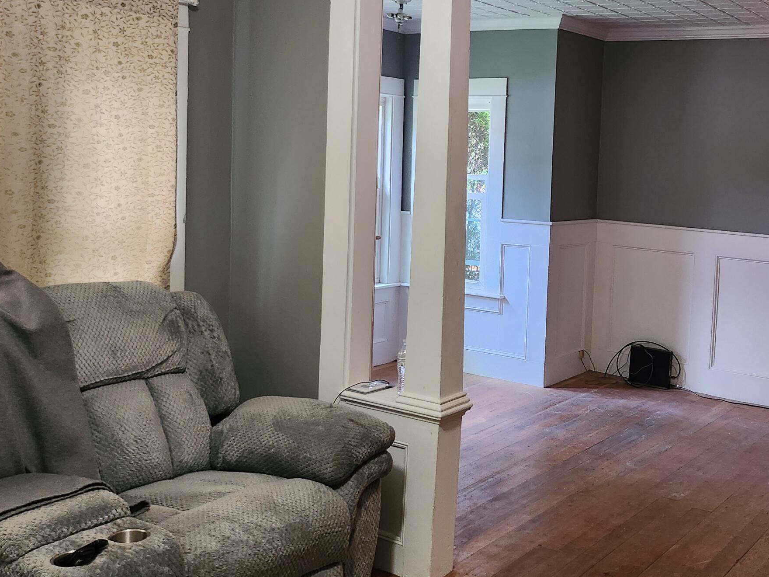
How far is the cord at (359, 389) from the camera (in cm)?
343.0
